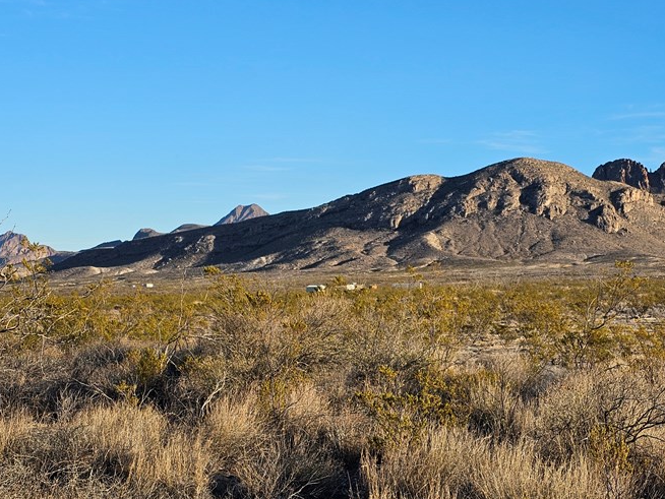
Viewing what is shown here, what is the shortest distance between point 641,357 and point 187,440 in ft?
26.9

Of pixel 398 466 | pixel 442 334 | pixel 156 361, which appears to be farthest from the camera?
pixel 442 334

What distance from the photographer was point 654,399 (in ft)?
21.6

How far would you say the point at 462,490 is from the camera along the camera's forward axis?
18.3ft

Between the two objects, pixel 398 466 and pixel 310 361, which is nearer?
pixel 398 466

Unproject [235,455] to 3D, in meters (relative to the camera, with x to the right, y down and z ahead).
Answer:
(-0.86, 1.85, 6.71)

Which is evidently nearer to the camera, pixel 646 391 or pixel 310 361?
pixel 646 391

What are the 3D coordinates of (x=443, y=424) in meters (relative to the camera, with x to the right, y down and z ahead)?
(1.02, 1.59, 6.63)

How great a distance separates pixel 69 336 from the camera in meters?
13.3

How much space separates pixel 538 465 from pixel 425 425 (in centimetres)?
131

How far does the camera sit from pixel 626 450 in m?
5.58

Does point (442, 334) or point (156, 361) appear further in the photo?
point (442, 334)

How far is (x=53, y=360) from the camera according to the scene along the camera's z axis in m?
11.5

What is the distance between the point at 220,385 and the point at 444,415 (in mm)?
2725

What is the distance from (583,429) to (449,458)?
1.44 m

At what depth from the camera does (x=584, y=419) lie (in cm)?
652

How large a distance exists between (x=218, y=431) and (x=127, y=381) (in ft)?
10.7

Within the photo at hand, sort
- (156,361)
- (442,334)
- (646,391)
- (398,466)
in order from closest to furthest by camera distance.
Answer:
1. (398,466)
2. (646,391)
3. (156,361)
4. (442,334)

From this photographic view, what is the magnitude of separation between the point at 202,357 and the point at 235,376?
1.01 m

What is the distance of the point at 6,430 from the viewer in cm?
718

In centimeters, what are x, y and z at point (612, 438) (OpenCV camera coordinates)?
(231, 156, 591)

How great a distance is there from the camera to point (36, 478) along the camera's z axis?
5.69 m

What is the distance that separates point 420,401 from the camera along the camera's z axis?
281 inches
